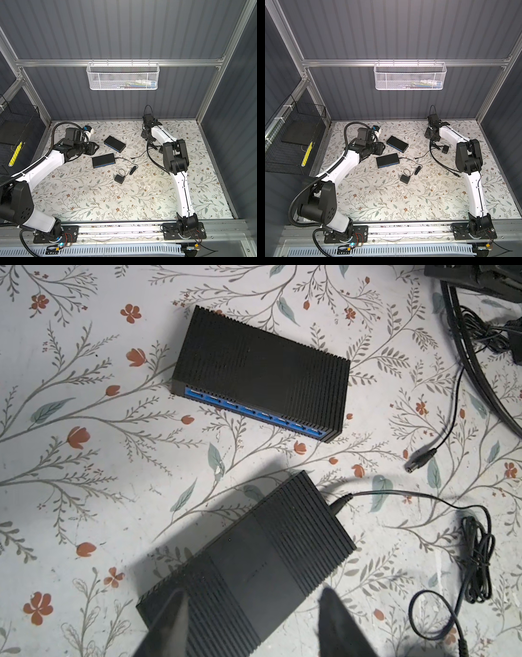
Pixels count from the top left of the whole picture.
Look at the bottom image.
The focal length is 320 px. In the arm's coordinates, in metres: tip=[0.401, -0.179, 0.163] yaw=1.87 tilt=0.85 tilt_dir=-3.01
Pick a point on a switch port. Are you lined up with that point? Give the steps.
Switch port: at (240, 408)
Spot straight below the gripper: (213, 581)
Error right in the picture: about 0.019 m
Error up in the picture: about 0.117 m
Picture right, in the arm's axes = (cos(yaw), sin(yaw)) = (cos(1.87), sin(1.87)) = (-0.295, 0.956)
Picture up, in the arm's axes = (-sin(yaw), cos(yaw)) = (-0.956, -0.295)
Move = error right * picture right + error up * picture up = 0.019 * (-0.295, 0.956) + 0.117 * (-0.956, -0.295) = (-0.117, -0.016) m
New position = tip + move = (0.401, -0.179) + (-0.117, -0.016) = (0.284, -0.195) m
Distance to move = sqrt((-0.117)^2 + (-0.016)^2) = 0.118 m
Lined up (within 0.02 m)? 0.118 >= 0.02, so no
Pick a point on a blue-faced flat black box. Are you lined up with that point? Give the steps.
Blue-faced flat black box: at (261, 361)
Spot straight below the gripper: (213, 581)
Error right in the picture: about 0.033 m
Error up in the picture: about 0.151 m
Picture right, in the arm's axes = (cos(yaw), sin(yaw)) = (cos(1.87), sin(1.87)) = (-0.295, 0.956)
Picture up, in the arm's axes = (-sin(yaw), cos(yaw)) = (-0.956, -0.295)
Move = error right * picture right + error up * picture up = 0.033 * (-0.295, 0.956) + 0.151 * (-0.956, -0.295) = (-0.154, -0.013) m
New position = tip + move = (0.401, -0.179) + (-0.154, -0.013) = (0.247, -0.192) m
Distance to move = sqrt((-0.154)^2 + (-0.013)^2) = 0.155 m
Lined up (within 0.02 m)? 0.155 >= 0.02, so no
